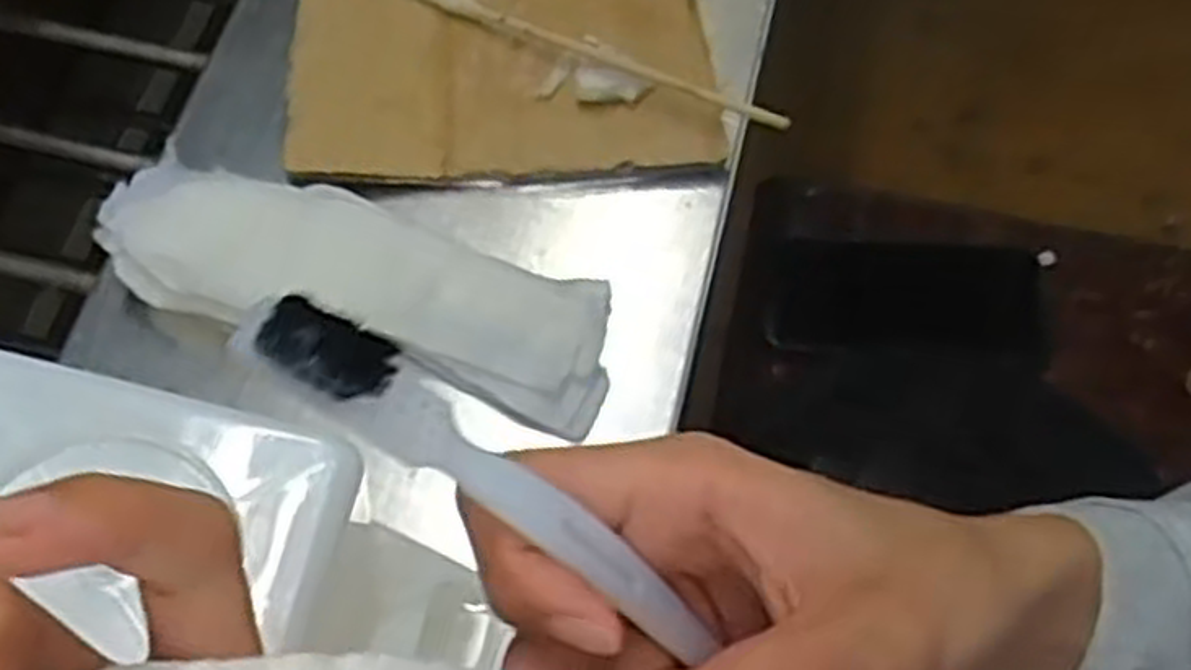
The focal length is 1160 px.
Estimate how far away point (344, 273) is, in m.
0.43
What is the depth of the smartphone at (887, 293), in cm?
71.6
